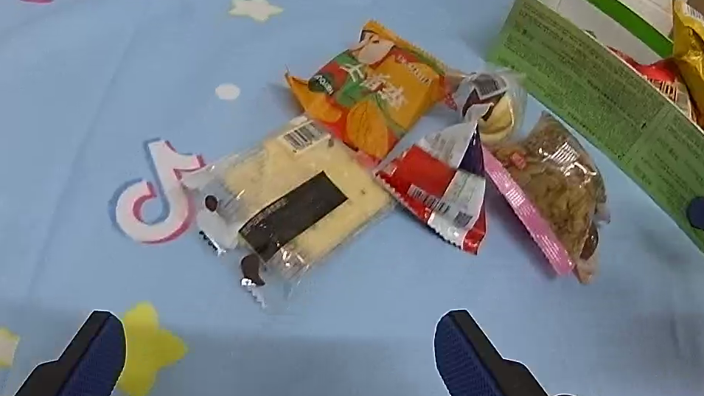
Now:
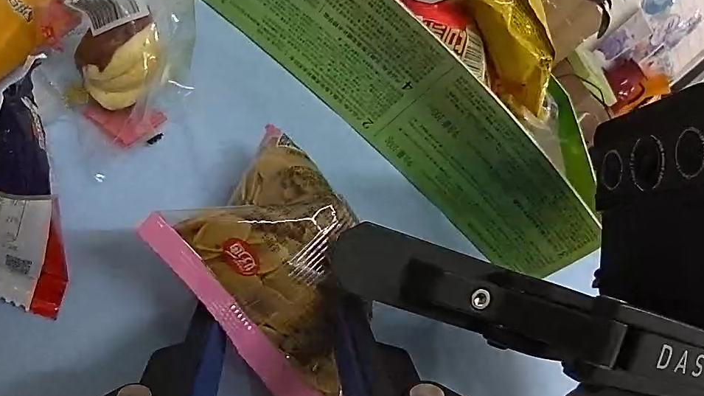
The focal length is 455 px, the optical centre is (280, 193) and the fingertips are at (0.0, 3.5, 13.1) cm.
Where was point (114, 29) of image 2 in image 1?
[494, 96]
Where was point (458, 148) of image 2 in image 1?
[680, 168]
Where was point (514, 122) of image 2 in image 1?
out of view
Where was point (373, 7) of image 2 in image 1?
[617, 74]
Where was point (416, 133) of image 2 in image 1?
[652, 160]
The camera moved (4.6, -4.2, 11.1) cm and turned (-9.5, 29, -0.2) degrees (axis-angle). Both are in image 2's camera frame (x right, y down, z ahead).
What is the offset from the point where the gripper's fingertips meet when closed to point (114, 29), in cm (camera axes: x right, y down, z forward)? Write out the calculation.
Match in image 1: (494, 96)
Lens distortion: too large to triangulate
Depth ≈ 13.2 cm
Right of the camera ≈ -5.3 cm
Down from the camera ≈ -5.2 cm
Offset = (right, down, depth) − fingertips = (-5.3, -5.2, 13.2) − (0.0, 3.5, 13.1) = (-5.3, -8.7, 0.1) cm
Between the fingers? no
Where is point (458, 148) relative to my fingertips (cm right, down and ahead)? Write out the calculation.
Match in image 1: (680, 168)
Lens distortion: too large to triangulate
Depth ≈ 21.9 cm
Right of the camera ≈ 9.1 cm
Down from the camera ≈ -2.3 cm
Offset = (right, down, depth) − fingertips = (9.1, -2.3, 21.9) − (0.0, 3.5, 13.1) = (9.1, -5.8, 8.8) cm
Between the fingers? no
